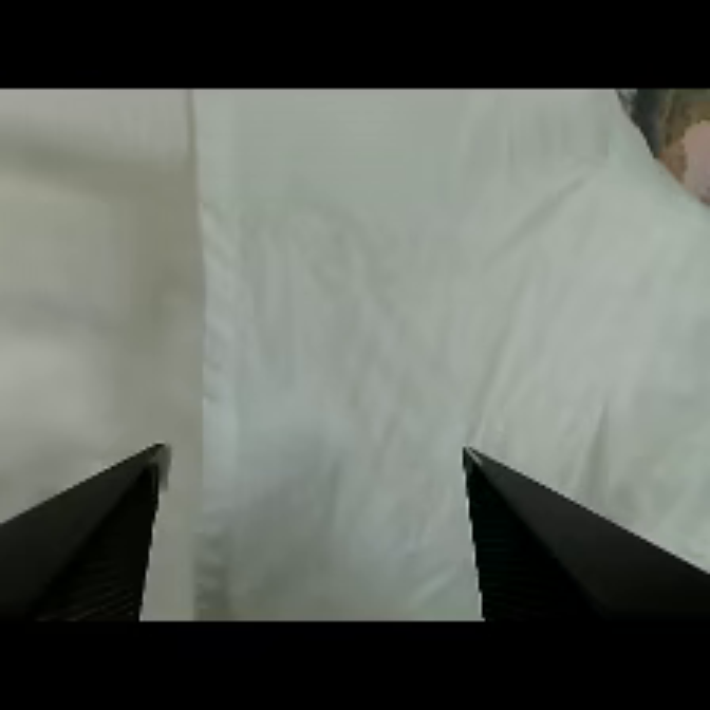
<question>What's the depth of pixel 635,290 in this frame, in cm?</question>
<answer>The camera is 30.4cm from pixel 635,290.</answer>
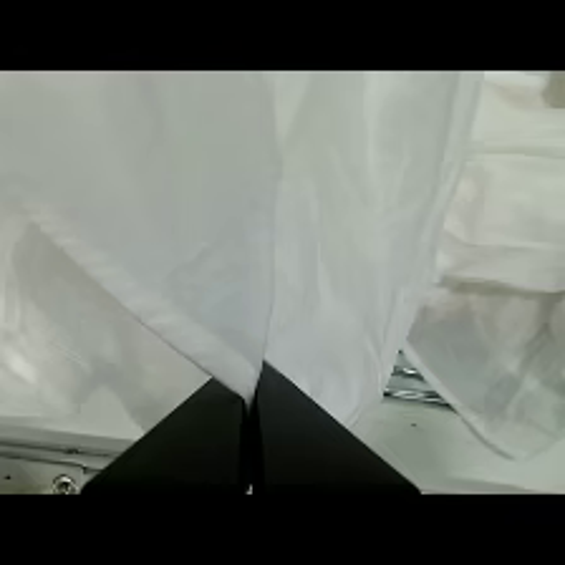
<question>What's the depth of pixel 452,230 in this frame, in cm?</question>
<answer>The camera is 39.8cm from pixel 452,230.</answer>
